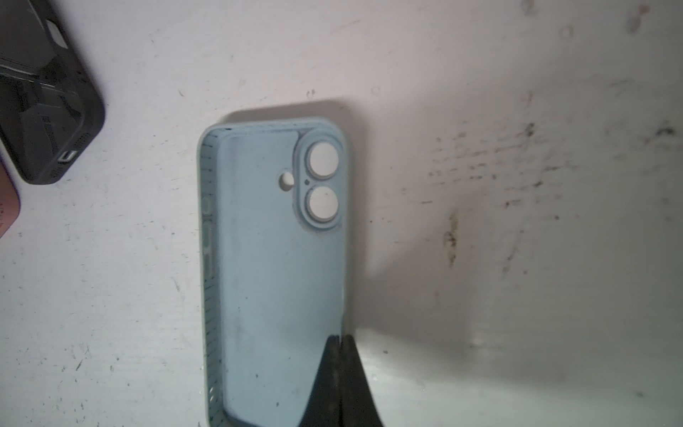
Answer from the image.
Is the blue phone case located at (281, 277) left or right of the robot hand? Left.
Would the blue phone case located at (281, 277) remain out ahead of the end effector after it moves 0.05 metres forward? No.
